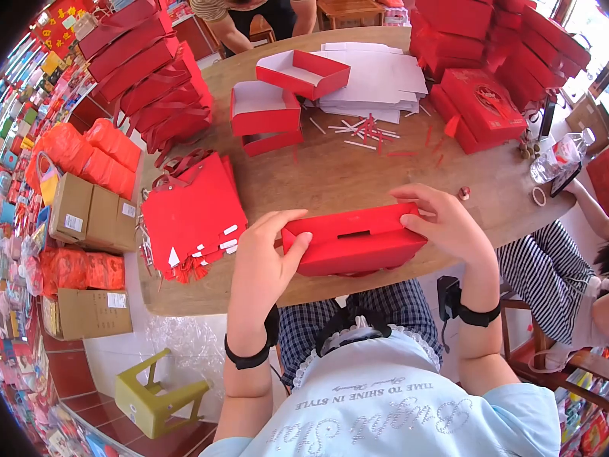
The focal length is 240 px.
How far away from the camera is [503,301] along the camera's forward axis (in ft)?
2.58

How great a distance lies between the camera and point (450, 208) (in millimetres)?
218

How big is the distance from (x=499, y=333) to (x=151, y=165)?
2.846ft

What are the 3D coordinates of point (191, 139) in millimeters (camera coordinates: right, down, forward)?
(-288, -223, 511)

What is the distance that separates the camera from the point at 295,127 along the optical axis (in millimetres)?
420

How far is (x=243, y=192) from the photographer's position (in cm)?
46.7

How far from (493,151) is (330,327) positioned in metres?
0.60

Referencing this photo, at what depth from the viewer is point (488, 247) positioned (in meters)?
0.21

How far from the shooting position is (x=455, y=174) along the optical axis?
411mm

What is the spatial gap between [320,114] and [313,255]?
1.163 feet

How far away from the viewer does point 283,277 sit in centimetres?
23.8

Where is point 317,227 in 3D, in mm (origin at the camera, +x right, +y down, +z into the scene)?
(15, -1, 283)

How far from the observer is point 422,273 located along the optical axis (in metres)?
0.37

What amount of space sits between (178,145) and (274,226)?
0.45 meters

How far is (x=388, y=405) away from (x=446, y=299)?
181mm

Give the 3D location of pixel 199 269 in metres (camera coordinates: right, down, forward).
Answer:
(-0.217, 0.083, 0.442)

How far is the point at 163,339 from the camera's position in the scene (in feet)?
3.70

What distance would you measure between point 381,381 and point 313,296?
0.688 ft
